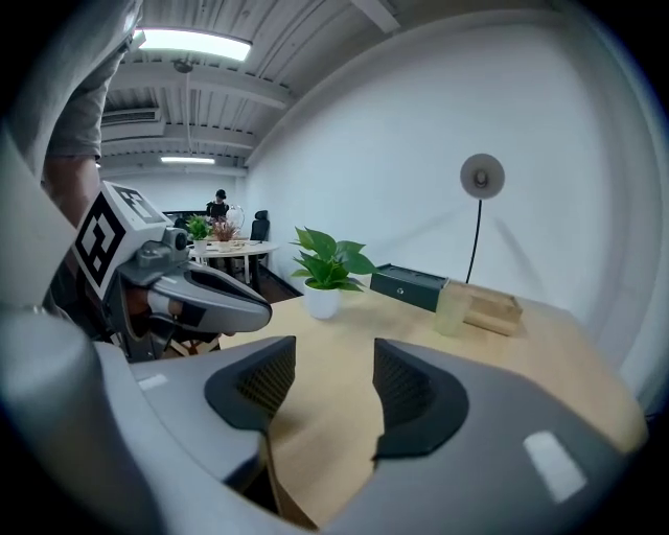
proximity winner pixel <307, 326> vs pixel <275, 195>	pixel <307, 326>
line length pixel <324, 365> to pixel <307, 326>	0.11 metres
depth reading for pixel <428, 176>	0.75 metres
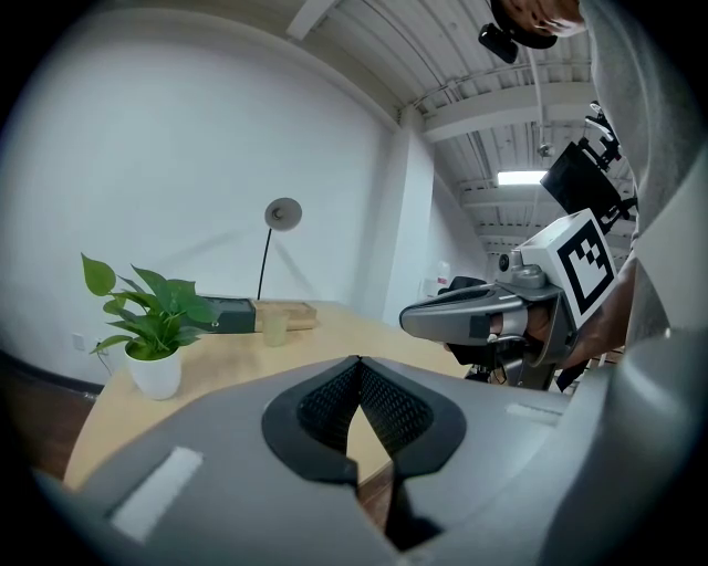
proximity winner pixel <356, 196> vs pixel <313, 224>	pixel <313, 224>
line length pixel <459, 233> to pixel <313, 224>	2.89 metres
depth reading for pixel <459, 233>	2.81 metres
